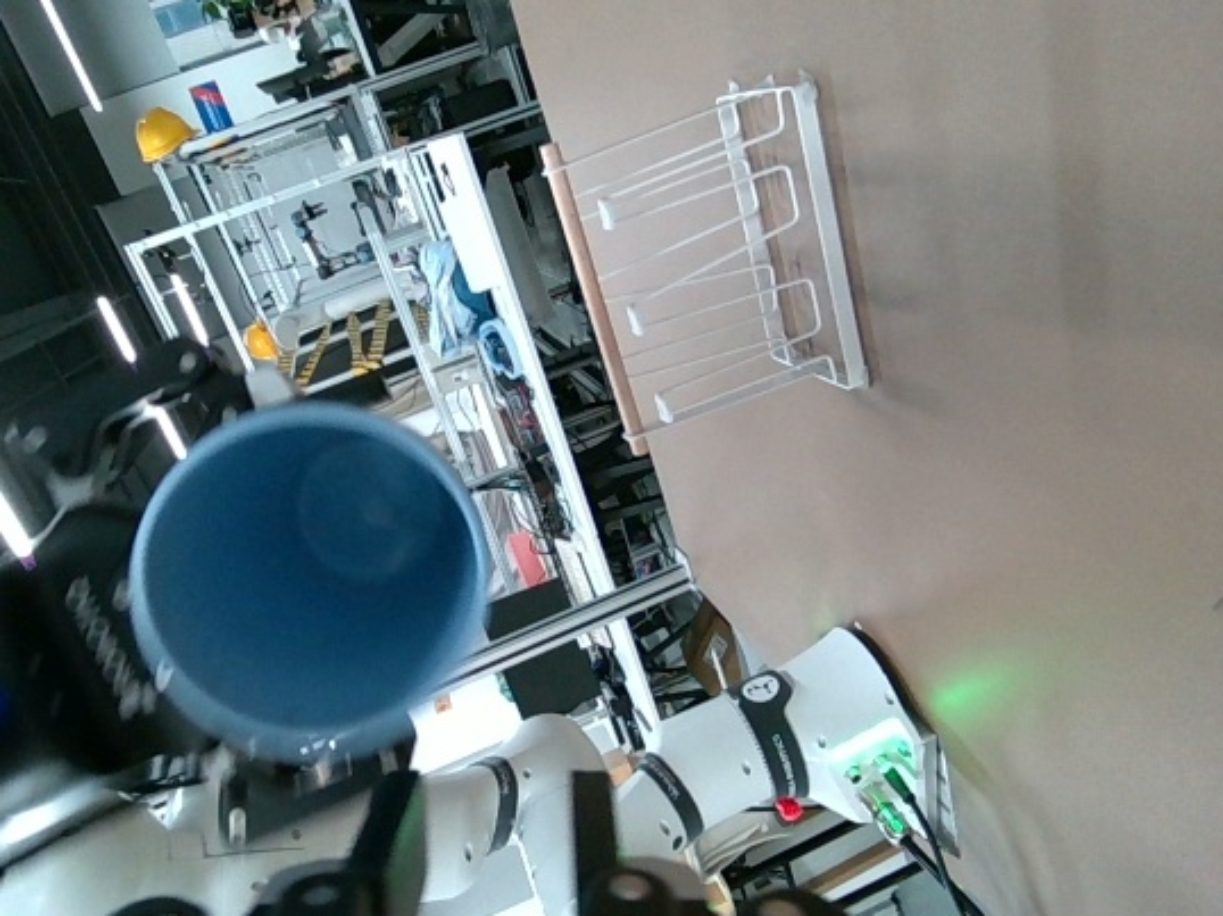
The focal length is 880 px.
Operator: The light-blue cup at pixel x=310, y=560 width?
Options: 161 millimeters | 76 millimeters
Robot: 76 millimeters
